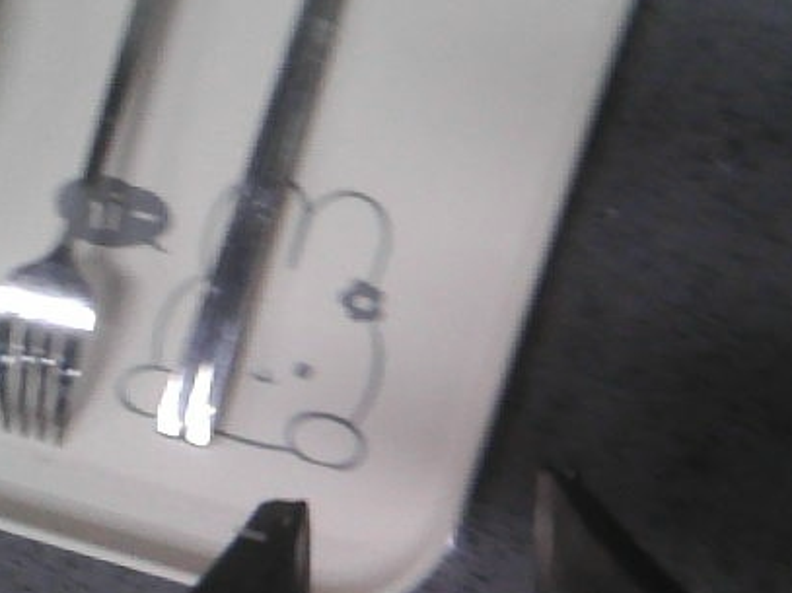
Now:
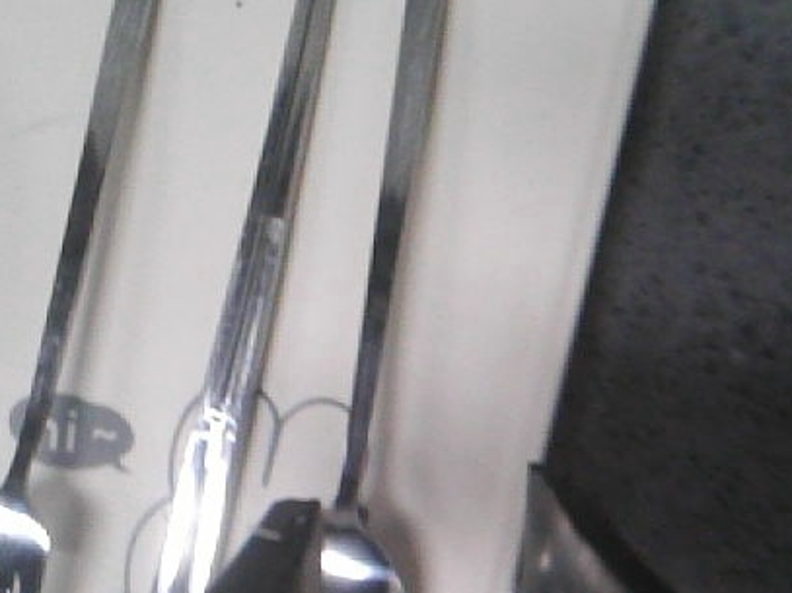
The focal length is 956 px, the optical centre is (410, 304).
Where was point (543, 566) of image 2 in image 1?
on the gripper
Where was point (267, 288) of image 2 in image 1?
[310, 86]
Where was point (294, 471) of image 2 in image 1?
[322, 256]
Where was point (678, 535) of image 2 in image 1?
[665, 329]
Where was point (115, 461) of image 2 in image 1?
[153, 241]
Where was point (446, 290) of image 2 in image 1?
[472, 100]
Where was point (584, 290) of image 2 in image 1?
[598, 106]
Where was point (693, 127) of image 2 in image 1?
out of view
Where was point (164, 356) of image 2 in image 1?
[205, 147]
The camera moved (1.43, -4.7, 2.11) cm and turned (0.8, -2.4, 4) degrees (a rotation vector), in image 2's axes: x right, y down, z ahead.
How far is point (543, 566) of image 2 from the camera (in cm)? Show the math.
Match in image 1: it moves with the camera, so can't triangulate
Depth by eye ≈ 10.2 cm
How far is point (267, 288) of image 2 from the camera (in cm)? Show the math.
Match in image 1: (310, 86)
Lens distortion: small
Corrected for the turn = (310, 86) rotated by (-0.8, 2.4, -4) degrees = (336, 107)
Parallax in y = 107 - 288 = -181 px
Pixels from centre = 107 - 304 = -197 px
Depth = (focal length · move down - pixels from centre · move ahead) / parallax = (956 · (-4.7) - (-197) · 2.11) / (-181) = (-4493.2 - (-415.67)) / (-181) = -4077.53 / (-181) = 22.5 cm
